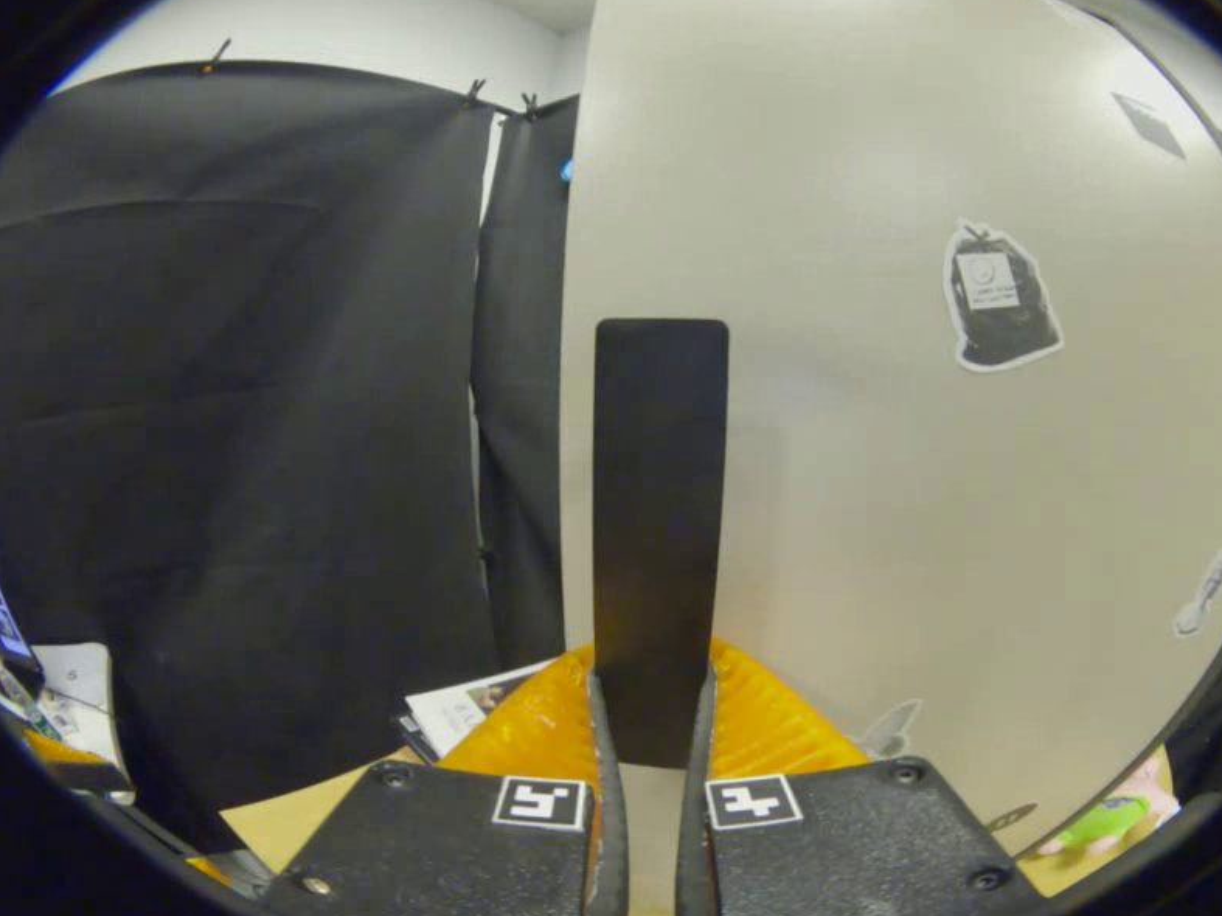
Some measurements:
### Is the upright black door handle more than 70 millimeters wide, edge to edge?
No

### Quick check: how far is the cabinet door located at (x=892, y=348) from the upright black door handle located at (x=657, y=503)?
Looks like 86 millimeters.

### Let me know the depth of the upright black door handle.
Estimated at 115 millimeters.

